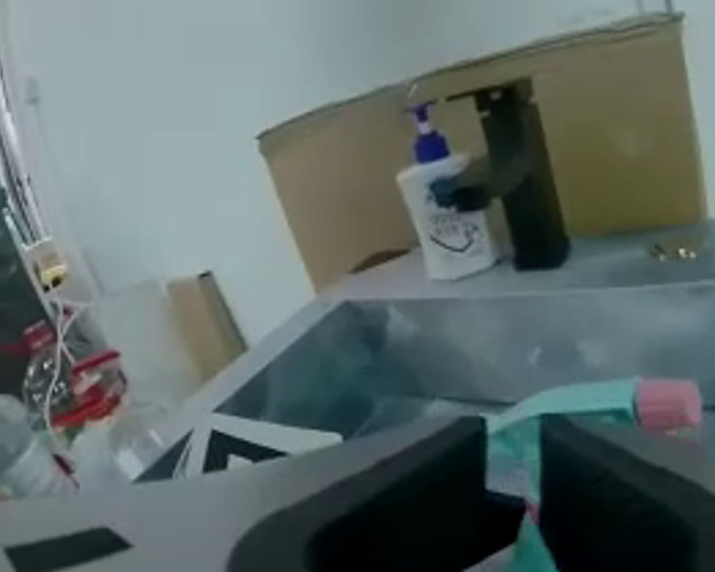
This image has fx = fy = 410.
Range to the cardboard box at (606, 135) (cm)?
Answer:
Roughly 32.9 cm.
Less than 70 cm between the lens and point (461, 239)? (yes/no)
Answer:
yes
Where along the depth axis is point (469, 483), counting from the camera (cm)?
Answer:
About 9.6 cm from the camera.
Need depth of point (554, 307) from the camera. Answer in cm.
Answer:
Looks like 31.1 cm.
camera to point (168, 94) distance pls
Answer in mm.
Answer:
About 806 mm.
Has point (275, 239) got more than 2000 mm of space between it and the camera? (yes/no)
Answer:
no
